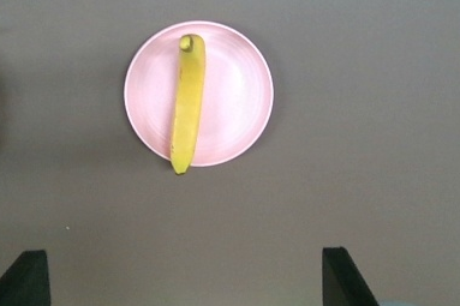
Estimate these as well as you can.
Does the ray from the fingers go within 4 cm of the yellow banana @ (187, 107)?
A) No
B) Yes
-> B
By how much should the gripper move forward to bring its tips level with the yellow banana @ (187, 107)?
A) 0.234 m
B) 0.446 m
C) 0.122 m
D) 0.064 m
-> B
